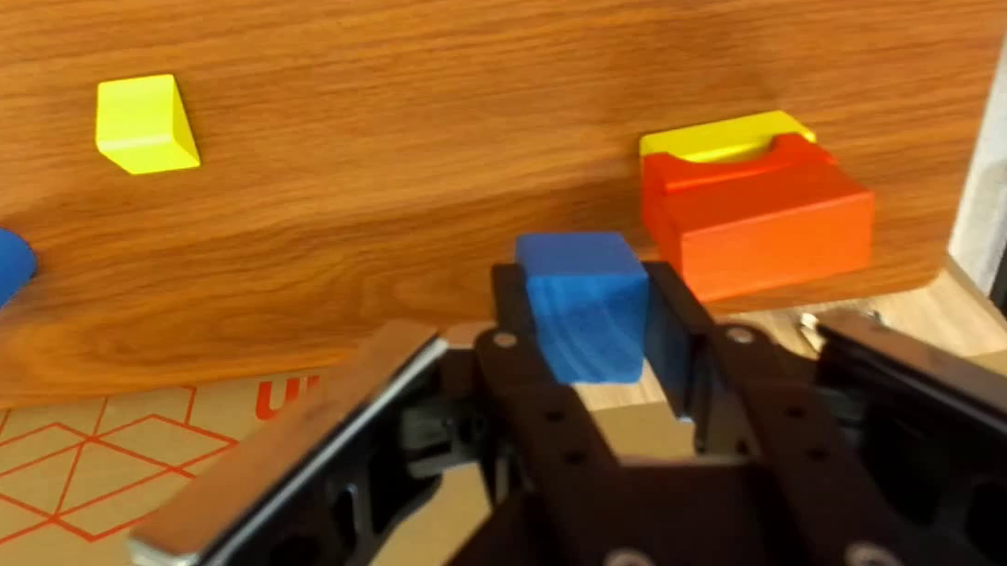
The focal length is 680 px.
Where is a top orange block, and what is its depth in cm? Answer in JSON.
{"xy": [776, 239], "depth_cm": 22.1}
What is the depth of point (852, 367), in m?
0.123
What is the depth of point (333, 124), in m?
0.278
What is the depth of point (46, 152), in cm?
27.6
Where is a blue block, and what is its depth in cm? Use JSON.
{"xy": [589, 317], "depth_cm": 16.2}
